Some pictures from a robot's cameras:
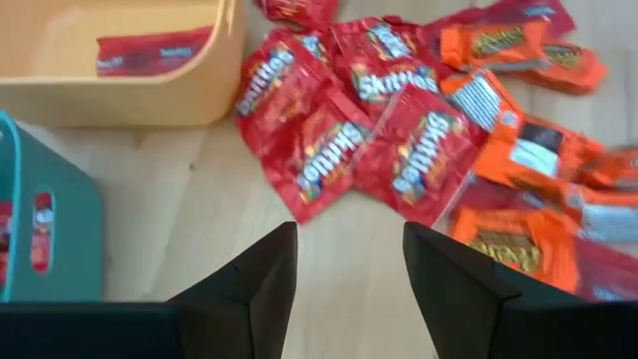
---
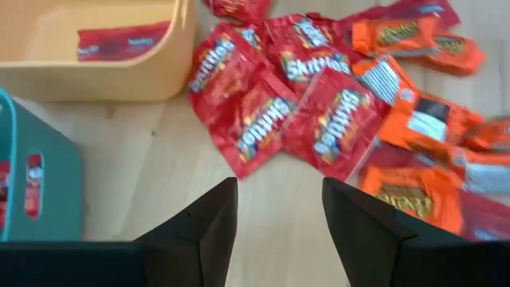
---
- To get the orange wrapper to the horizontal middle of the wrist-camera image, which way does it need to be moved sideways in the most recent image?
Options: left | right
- left
